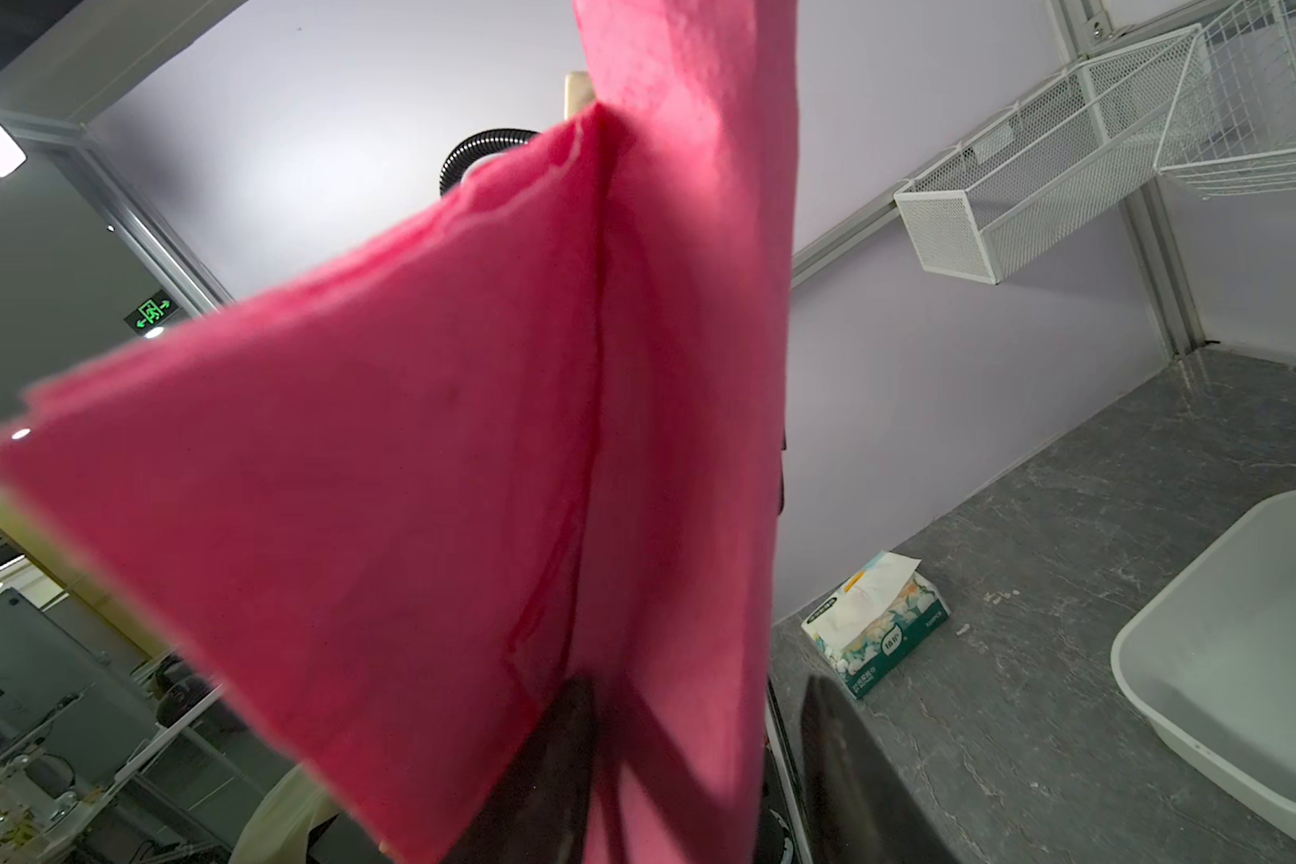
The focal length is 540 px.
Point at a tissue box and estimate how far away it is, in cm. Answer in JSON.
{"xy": [881, 610], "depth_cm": 59.1}
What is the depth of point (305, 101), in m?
0.599
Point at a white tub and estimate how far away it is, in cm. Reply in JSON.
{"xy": [1286, 660], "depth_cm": 41.0}
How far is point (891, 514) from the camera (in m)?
0.775
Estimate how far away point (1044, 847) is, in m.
0.409
